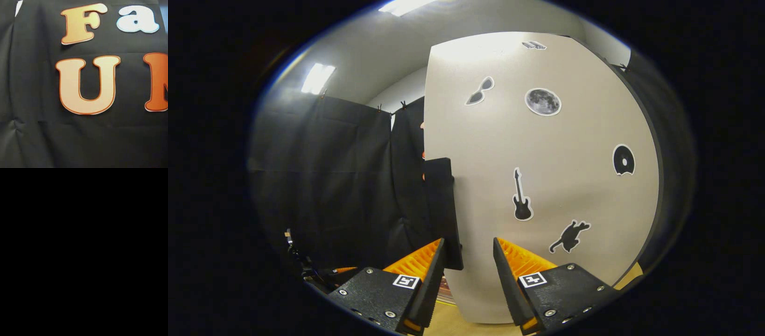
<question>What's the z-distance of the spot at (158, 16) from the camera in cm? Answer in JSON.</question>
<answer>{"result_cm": 76.4}</answer>
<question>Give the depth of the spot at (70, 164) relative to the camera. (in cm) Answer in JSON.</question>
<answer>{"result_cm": 74.4}</answer>
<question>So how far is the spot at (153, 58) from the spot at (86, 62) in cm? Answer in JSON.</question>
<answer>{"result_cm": 32.3}</answer>
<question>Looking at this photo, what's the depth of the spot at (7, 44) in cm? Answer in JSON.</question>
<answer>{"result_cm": 82.9}</answer>
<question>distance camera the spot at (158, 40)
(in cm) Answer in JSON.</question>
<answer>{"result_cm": 72.5}</answer>
